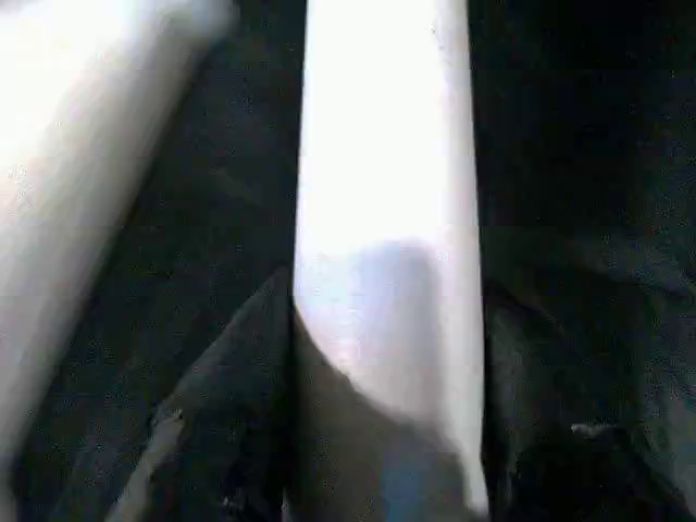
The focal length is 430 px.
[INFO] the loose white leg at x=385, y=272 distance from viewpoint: 82 millimeters.
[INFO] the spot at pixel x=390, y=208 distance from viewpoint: 85 millimeters.
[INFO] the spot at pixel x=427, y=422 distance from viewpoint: 77 millimeters.
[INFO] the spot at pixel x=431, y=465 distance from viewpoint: 76 millimeters.
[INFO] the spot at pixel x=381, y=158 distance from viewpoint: 88 millimeters.
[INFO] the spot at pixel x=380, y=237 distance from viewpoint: 84 millimeters.
